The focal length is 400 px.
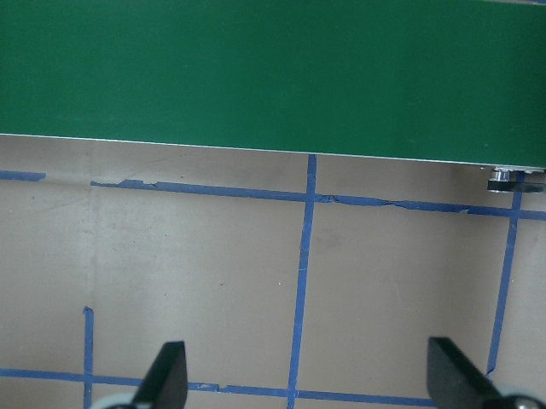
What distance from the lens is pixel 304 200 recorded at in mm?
453

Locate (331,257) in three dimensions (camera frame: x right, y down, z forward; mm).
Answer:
(66, 62, 460)

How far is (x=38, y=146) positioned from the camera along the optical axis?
0.44m

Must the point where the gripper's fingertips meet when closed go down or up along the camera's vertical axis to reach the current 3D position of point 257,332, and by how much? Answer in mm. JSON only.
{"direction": "down", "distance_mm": 95}

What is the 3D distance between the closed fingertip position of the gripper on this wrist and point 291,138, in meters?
0.24

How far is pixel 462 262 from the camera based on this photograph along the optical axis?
1.515 feet

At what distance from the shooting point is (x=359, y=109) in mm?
371

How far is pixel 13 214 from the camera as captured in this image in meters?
0.45

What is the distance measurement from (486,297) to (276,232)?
0.26m

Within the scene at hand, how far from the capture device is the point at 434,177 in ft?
1.48

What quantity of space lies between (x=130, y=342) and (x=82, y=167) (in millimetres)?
213

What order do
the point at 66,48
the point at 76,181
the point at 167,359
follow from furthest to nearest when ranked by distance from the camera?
1. the point at 76,181
2. the point at 66,48
3. the point at 167,359

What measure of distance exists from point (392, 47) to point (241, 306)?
320mm

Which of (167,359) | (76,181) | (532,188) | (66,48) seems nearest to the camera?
(167,359)

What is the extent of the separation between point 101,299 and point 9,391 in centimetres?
16.7

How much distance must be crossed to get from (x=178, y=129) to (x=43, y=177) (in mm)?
193

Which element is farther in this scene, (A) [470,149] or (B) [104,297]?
(B) [104,297]

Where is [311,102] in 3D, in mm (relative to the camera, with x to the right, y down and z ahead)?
(34, -95, 370)

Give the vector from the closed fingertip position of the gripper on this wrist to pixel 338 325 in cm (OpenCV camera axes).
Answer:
(6.3, 8.5, 31.0)

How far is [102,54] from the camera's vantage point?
36.5 centimetres

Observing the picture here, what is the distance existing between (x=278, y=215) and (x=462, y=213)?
0.21m

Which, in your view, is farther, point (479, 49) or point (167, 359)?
point (479, 49)

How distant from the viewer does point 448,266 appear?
1.516ft

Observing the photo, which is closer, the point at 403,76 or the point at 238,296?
the point at 403,76

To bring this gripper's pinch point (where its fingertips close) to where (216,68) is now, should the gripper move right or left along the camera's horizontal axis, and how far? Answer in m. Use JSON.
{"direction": "left", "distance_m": 0.066}

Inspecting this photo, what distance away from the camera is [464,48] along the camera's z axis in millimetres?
367

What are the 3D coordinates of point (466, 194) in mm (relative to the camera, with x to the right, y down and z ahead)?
(218, -11, 452)
